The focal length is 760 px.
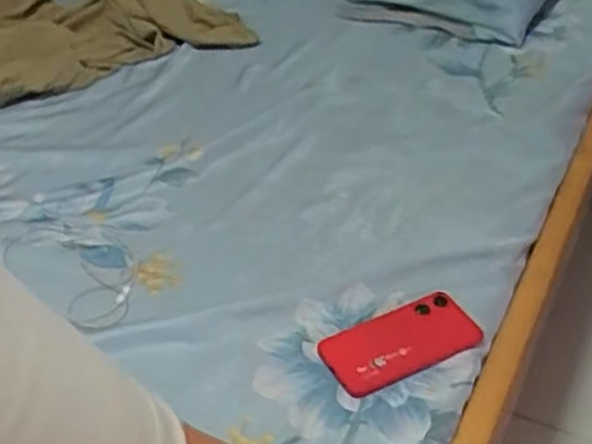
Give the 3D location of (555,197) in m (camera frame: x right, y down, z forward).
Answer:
(0.325, -0.030, 0.967)

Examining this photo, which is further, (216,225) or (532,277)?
(216,225)

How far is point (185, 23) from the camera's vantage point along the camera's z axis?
1.342 meters

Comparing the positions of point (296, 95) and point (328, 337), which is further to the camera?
point (296, 95)

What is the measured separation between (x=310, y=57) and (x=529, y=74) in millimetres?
350

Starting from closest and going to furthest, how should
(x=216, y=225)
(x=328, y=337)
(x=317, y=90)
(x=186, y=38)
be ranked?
(x=328, y=337)
(x=216, y=225)
(x=317, y=90)
(x=186, y=38)

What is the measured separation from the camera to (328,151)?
3.464 feet

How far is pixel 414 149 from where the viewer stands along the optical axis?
1039 mm

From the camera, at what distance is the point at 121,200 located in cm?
98.8

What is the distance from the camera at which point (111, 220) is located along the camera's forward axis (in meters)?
0.943

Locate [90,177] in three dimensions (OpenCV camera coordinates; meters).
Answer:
(-0.269, -0.058, 0.993)

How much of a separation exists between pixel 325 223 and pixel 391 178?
0.424ft

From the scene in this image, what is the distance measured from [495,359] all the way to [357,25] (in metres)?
0.826

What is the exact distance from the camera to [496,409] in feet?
2.348

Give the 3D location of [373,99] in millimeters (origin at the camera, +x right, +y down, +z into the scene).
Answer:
(113, -179, 1132)

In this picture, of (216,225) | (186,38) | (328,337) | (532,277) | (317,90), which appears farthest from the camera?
(186,38)

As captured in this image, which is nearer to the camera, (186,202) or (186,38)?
(186,202)

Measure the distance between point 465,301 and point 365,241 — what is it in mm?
132

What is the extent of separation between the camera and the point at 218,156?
1.024 meters

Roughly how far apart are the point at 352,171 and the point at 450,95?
9.37 inches

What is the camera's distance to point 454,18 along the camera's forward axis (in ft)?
4.363

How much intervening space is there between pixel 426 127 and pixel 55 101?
0.561m

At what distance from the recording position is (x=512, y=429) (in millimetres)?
1189
